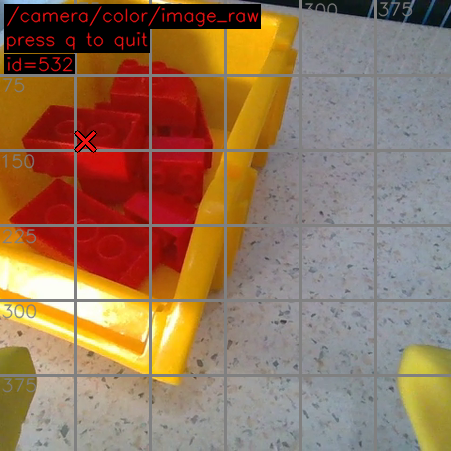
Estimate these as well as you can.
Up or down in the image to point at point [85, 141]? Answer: up
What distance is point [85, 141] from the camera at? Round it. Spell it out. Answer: seventeen centimetres
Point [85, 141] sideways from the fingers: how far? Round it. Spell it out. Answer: six centimetres left
